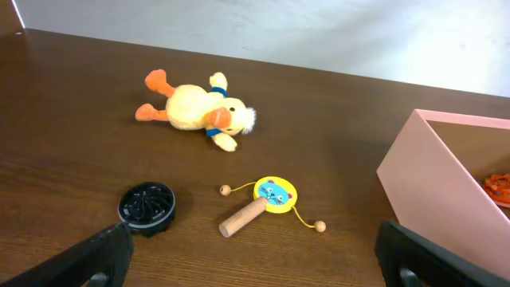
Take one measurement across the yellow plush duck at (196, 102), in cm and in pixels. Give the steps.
True size: about 15.3 cm
Endpoints: (146, 85), (254, 122)
Apparent size = sqrt((254 - 146)^2 + (122 - 85)^2) = 114 px
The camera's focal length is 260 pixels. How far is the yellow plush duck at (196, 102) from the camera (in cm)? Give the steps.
Depth = focal length * true size / apparent size = 260 * 15.3 / 114 = 34.9 cm
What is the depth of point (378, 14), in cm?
52.2
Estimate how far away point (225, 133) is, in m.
0.341
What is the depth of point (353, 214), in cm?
29.3
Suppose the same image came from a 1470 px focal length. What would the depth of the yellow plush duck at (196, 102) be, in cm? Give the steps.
Depth = focal length * true size / apparent size = 1470 * 15.3 / 114 = 197.3 cm
